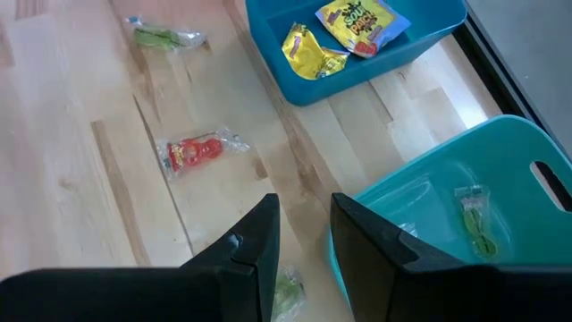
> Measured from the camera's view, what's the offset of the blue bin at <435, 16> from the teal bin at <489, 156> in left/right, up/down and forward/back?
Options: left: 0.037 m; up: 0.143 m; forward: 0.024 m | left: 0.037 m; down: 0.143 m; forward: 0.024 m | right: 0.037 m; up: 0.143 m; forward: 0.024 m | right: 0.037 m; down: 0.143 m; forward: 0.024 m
left: 0.037 m; up: 0.143 m; forward: 0.024 m
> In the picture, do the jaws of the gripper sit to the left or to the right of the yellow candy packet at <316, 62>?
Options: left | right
left
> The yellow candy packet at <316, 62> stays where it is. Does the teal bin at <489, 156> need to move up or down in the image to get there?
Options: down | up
up
